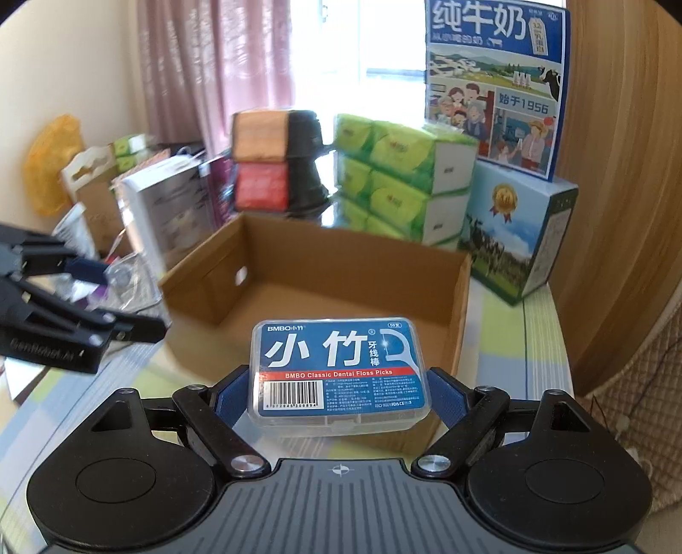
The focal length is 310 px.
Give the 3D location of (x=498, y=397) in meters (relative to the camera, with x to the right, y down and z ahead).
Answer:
(0.048, 0.031, 0.086)

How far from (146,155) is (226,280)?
3.811 ft

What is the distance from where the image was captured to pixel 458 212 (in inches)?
17.64

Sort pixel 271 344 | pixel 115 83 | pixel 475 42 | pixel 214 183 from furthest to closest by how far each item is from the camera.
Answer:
pixel 115 83 → pixel 214 183 → pixel 475 42 → pixel 271 344

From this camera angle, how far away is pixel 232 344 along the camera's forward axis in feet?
0.89

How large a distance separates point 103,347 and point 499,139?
0.52 metres

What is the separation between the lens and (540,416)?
6.8cm

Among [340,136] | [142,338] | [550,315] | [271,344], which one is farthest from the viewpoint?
[340,136]

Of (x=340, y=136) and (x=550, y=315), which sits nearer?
(x=550, y=315)

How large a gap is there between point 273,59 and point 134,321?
1465 mm

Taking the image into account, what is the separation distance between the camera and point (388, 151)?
16.87 inches

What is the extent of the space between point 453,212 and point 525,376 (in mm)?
259

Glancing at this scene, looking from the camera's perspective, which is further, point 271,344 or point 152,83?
point 152,83

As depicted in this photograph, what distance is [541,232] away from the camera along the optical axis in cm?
38.2

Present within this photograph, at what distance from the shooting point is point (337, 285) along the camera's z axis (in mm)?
474

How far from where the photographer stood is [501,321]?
45.4 cm

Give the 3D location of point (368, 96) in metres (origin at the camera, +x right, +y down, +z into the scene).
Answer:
(0.136, -0.985, 1.356)

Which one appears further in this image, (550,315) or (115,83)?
(115,83)

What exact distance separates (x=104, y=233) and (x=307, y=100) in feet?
3.49

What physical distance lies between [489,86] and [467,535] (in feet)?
1.67

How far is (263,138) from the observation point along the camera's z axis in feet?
1.58

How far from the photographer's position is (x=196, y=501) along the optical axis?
4.3cm

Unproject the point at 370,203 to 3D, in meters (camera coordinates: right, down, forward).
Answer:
(0.050, -0.153, 0.519)
